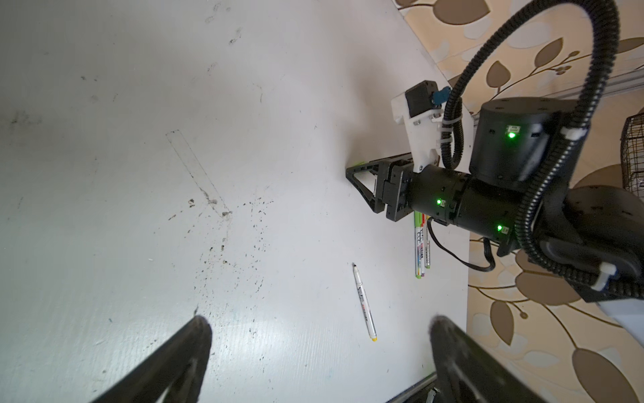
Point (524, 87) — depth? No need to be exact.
Seen from the camera, point (524, 87) lies at a depth of 0.64 m.
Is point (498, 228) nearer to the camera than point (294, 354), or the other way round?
Out of point (294, 354) and point (498, 228), closest to the camera is point (498, 228).
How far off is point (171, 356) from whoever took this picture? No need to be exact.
Point (171, 356) is at a depth of 0.07 m.
